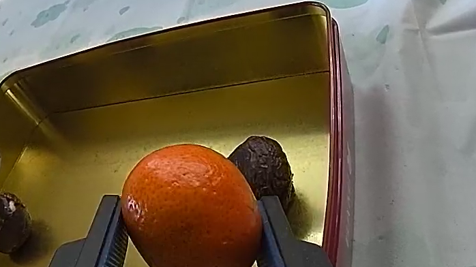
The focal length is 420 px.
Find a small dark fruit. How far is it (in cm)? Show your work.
Location: (261, 161)
Opposite edges: (246, 139), (290, 202)
Size in pixels = √((290 − 246)² + (202 − 139)²) = 77 px
True size ≈ 3.2 cm
Depth = focal length × true size ÷ size in pixels = 420 × 3.2 ÷ 77 = 17.5 cm
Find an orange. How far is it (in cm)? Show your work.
Location: (189, 204)
Opposite edges: (138, 251), (248, 183)
Size in pixels = √((248 − 138)² + (251 − 183)²) = 129 px
True size ≈ 3.3 cm
Depth = focal length × true size ÷ size in pixels = 420 × 3.3 ÷ 129 = 10.7 cm
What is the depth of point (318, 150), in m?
0.194
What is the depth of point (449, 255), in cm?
12.8
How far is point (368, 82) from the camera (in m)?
0.203
